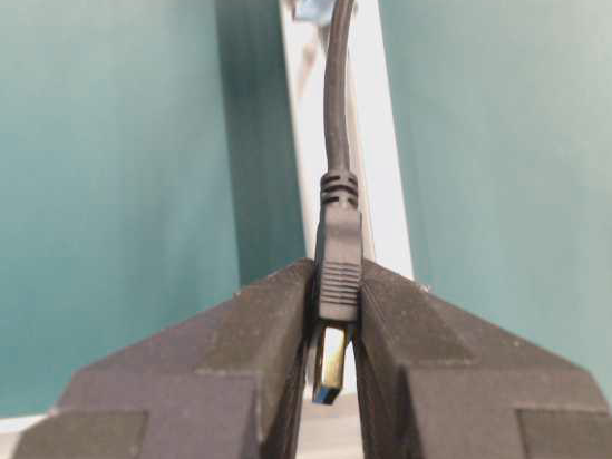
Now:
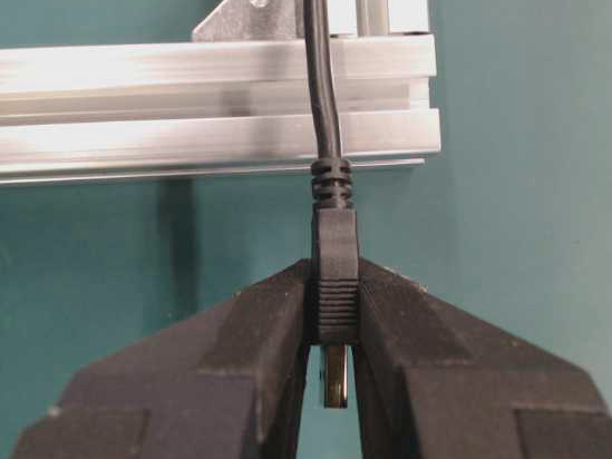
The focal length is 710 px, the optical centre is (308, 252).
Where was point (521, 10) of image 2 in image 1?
[510, 314]
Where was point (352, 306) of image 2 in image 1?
moved
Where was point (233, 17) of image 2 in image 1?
hidden
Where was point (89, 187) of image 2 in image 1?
out of view
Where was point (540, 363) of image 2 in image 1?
on the gripper
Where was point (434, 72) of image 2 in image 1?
hidden
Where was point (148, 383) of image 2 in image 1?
on the gripper
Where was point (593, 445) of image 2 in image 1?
on the gripper
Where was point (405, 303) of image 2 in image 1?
on the gripper
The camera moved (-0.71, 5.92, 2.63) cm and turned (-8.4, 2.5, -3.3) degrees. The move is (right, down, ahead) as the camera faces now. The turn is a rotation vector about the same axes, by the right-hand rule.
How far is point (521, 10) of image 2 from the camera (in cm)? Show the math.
Same point in image 1: (510, 314)
Lens distortion: small
Corrected for the turn = (510, 314) rotated by (8.4, -2.5, 3.3) degrees = (475, 220)
Disparity in y = 220 − 10 = 210 px
Pixels from centre = 220 − 252 = -32 px
Depth = (focal length × move down − pixels from centre × move ahead) / disparity = (710 × 5.92 − (-32) × 2.63) / 210 = (4203.2 − (-84.16)) / 210 = 4287.36 / 210 = 20.4 cm
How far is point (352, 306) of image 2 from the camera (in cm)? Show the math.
Same point in image 1: it moved, so can't triangulate
Depth ≈ 13.6 cm
